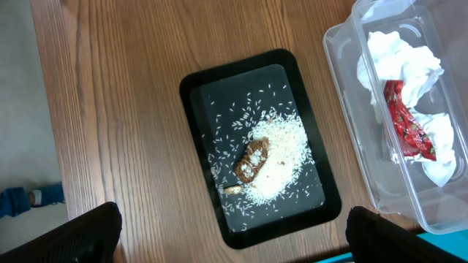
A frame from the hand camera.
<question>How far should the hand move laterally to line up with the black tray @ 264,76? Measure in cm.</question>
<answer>Right by 5.0 cm.</answer>
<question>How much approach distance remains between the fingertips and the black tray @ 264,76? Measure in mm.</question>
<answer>330 mm.</answer>
